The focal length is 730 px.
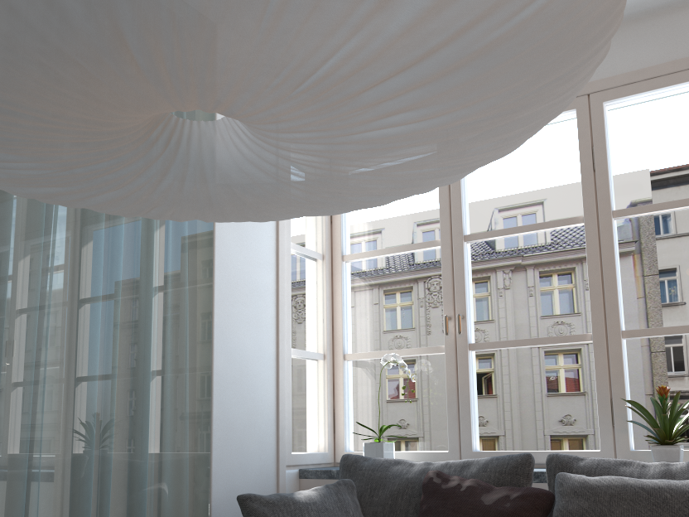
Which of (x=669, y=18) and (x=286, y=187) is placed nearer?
(x=286, y=187)

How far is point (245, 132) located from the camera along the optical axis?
4.46 ft

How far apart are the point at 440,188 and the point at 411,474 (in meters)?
1.50

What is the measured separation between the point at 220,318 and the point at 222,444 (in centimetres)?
53

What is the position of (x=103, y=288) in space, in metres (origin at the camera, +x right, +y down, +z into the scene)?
(-0.85, 0.11, 2.57)

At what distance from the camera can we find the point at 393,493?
9.04 feet

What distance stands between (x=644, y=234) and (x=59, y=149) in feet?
195

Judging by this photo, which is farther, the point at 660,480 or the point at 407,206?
the point at 407,206

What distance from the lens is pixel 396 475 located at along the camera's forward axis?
9.26ft

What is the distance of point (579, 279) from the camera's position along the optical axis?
58.5 m

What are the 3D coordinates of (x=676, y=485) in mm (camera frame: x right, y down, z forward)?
(1030, 703, 2230)

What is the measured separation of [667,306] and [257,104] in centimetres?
5950

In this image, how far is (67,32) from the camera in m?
0.95

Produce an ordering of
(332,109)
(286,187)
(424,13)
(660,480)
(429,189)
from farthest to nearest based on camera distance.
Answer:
(660,480) > (429,189) > (286,187) > (332,109) > (424,13)

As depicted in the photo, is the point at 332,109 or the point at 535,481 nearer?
the point at 332,109

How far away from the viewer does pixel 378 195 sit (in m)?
1.61

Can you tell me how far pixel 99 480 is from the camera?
242 cm

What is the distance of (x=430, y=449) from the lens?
204 feet

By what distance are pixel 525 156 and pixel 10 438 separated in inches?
1139

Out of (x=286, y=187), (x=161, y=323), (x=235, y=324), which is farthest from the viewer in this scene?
(x=235, y=324)

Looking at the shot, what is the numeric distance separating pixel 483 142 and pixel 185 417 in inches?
74.0

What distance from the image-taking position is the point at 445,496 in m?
2.56

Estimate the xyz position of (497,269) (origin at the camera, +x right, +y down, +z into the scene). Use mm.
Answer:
(12929, 972, 62290)
